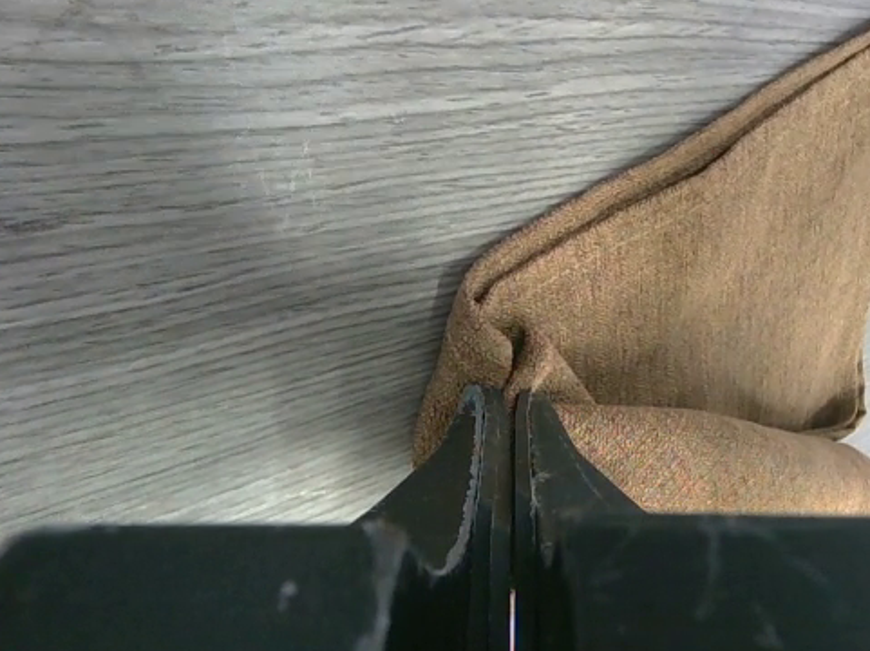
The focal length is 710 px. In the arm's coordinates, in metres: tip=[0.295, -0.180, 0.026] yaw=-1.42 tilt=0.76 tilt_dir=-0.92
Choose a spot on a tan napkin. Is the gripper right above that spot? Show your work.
Tan napkin: pixel (686, 308)
Where the gripper would land: (464, 370)
Error right in the picture ≈ 0.073 m
Error up in the picture ≈ -0.009 m (as if seen from straight overhead; perspective puts the point's pixel above the landing spot)
Picture right, in the arm's axes = (cos(yaw), sin(yaw)) = (cos(-1.42), sin(-1.42)) = (0.150, -0.989)
Picture up, in the arm's axes = (-sin(yaw), cos(yaw)) = (0.989, 0.150)
Move = error right × picture right + error up × picture up = 0.073 × (0.150, -0.989) + (-0.009) × (0.989, 0.150) = (0.002, -0.074) m
Target = tip + move = (0.295, -0.180) + (0.002, -0.074) = (0.297, -0.254) m
Distance to move = √(0.002² + (-0.074)²) = 0.074 m
Lined up (within 0.02 m)? 0.074 ≥ 0.02, so no
